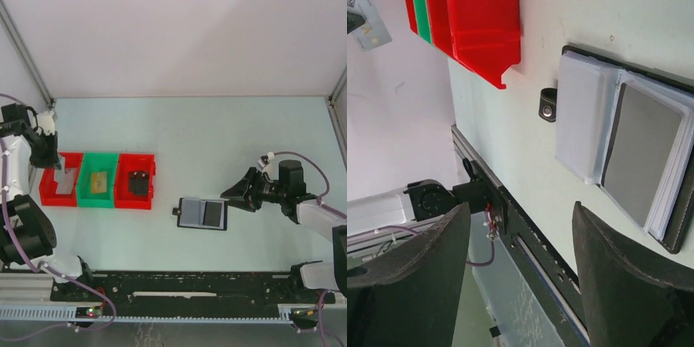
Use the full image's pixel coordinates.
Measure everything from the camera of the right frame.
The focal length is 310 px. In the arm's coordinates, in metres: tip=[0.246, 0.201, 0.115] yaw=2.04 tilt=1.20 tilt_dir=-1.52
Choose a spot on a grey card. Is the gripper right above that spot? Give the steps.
Grey card: at (642, 152)
Spot straight below the gripper: (668, 172)
Error right in the picture ≈ -0.023 m
Error up in the picture ≈ 0.004 m
Picture right, in the arm's axes = (cos(yaw), sin(yaw)) = (cos(2.04), sin(2.04)) = (-0.452, 0.892)
Picture up, in the arm's axes = (-sin(yaw), cos(yaw)) = (-0.892, -0.452)
Move = error right × picture right + error up × picture up = -0.023 × (-0.452, 0.892) + 0.004 × (-0.892, -0.452) = (0.007, -0.022) m
Goal = tip + move = (0.246, 0.201) + (0.007, -0.022) = (0.253, 0.179) m
Distance to move = √(0.007² + (-0.022)²) = 0.023 m
Lined up (within 0.02 m)? 0.023 ≥ 0.02, so no
